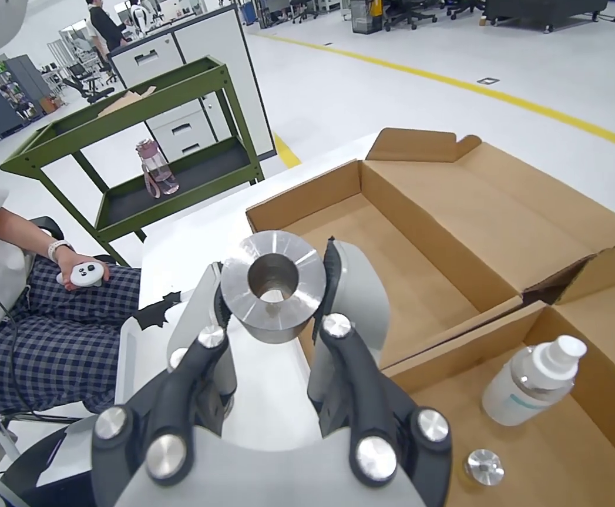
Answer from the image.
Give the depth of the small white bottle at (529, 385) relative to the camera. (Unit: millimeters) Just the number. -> 191
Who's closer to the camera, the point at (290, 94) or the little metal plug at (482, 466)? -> little metal plug at (482, 466)
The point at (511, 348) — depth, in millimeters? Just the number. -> 296
